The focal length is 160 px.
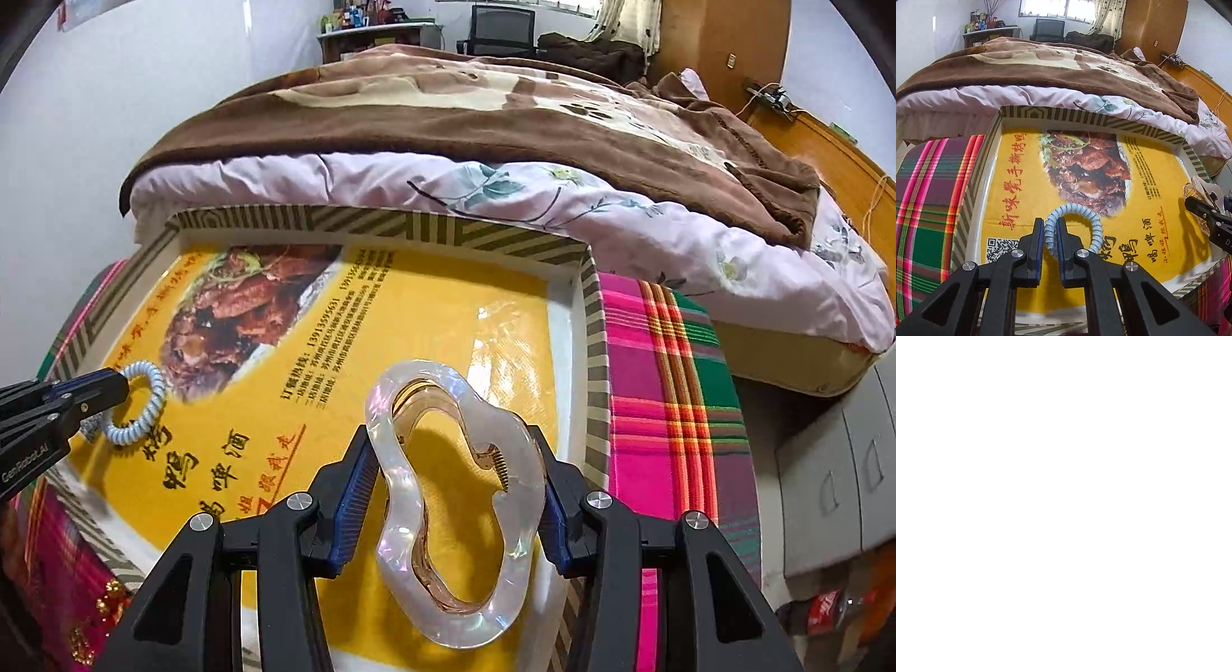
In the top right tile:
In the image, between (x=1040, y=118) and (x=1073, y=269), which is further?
(x=1040, y=118)

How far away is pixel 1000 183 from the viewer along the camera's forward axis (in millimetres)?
151

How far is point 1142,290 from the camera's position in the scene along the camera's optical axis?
4.5 centimetres

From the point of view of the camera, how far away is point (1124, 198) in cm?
16.4

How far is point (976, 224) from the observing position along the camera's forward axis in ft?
0.382

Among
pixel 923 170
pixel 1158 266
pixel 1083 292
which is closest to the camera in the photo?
pixel 1083 292

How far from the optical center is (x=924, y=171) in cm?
14.2

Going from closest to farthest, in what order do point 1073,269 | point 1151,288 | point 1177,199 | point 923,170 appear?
point 1151,288, point 1073,269, point 923,170, point 1177,199

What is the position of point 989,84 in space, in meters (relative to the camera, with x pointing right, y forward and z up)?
(-0.219, 0.402, 0.264)

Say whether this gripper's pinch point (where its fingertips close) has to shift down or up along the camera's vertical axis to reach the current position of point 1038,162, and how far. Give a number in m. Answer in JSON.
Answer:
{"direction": "up", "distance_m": 0.052}

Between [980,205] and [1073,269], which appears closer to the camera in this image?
[1073,269]

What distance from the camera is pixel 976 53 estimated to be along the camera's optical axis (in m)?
0.569

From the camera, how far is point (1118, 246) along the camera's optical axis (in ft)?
0.422

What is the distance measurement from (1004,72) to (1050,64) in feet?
0.841

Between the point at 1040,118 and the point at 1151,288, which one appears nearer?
the point at 1151,288

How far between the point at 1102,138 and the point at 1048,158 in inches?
3.72

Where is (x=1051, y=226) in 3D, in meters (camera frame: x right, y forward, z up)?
(-0.009, 0.119, -0.046)

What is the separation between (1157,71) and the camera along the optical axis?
1126 millimetres

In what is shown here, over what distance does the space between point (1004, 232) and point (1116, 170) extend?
0.467 ft

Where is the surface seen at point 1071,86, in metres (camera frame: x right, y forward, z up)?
(0.029, 0.465, 0.263)

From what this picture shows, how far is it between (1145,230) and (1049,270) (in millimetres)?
106

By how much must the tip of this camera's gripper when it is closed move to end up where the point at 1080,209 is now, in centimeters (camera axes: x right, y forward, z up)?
(2.6, 0.9, 0.9)

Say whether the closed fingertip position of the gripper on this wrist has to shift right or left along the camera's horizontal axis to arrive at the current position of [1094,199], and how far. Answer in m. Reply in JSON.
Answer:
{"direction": "right", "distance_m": 0.041}

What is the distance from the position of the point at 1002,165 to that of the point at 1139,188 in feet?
0.534

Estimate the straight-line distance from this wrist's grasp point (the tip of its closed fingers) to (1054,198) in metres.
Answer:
0.028

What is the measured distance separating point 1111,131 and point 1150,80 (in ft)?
4.178

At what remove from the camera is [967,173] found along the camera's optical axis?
0.154m
